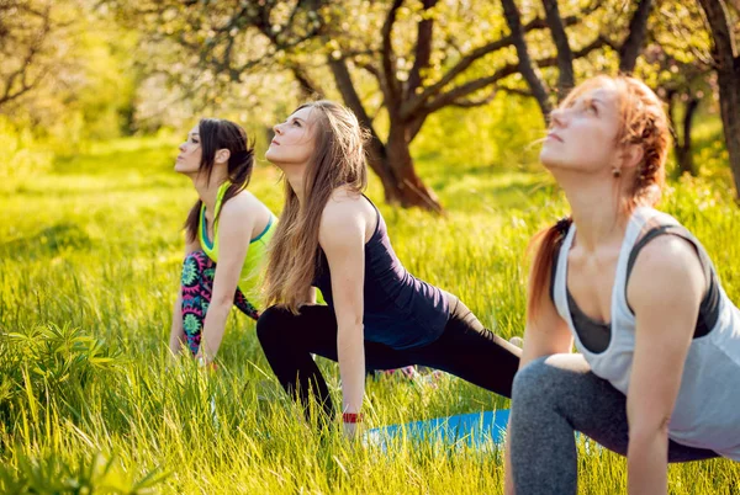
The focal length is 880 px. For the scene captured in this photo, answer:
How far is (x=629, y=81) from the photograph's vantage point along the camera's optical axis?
6.66ft

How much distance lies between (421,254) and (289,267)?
2.77 m

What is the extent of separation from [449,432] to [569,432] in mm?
1008

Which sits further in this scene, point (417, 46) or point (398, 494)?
point (417, 46)

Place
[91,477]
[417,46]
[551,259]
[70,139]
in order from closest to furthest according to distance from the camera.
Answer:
1. [91,477]
2. [551,259]
3. [417,46]
4. [70,139]

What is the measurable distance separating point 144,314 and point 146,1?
19.0 ft

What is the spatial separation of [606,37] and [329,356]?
640cm

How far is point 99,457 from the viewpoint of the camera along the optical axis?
174 centimetres

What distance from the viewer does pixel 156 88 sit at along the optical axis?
77.6 feet

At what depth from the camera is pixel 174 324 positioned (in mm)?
4242

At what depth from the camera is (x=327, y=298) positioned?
10.6ft

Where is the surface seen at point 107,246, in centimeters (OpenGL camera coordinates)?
(-241, 1, -808)

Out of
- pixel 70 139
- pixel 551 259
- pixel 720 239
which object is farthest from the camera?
pixel 70 139

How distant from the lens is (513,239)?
5.95 meters

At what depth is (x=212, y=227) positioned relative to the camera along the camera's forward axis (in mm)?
4207

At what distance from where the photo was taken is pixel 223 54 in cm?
839

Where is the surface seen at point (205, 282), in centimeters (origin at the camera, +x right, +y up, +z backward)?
(-79, -17, -421)

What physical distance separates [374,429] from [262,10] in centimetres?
604

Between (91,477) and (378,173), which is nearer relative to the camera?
(91,477)

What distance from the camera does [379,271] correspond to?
10.2ft

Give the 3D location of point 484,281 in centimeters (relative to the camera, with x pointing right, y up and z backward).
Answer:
(64, -19, -491)

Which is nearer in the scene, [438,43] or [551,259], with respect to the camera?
[551,259]

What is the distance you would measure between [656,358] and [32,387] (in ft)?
7.02
